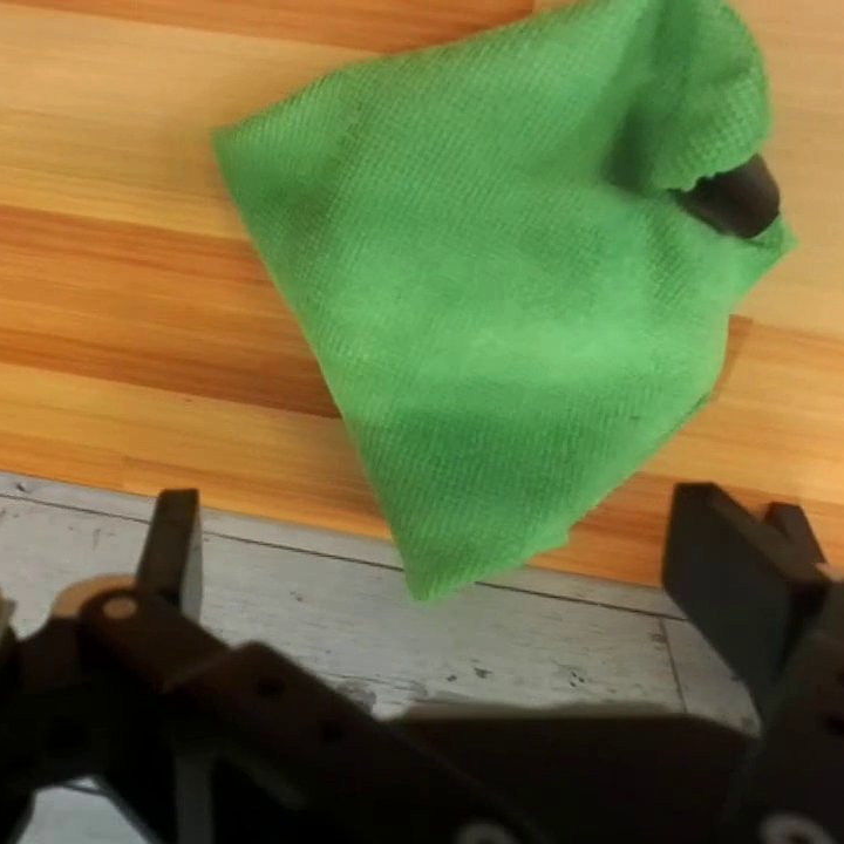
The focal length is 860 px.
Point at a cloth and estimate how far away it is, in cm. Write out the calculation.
Position in the image: (484, 269)
Edges: (320, 367), (764, 163)
Size in the image = sqrt((764 - 320)**2 + (367 - 163)**2) = 489 px
True size ~ 12.6 cm
Distance = focal length * true size / size in the image = 860 * 12.6 / 489 = 22.2 cm
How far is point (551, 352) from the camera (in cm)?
25.0
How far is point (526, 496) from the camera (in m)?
0.261
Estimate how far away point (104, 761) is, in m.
0.105
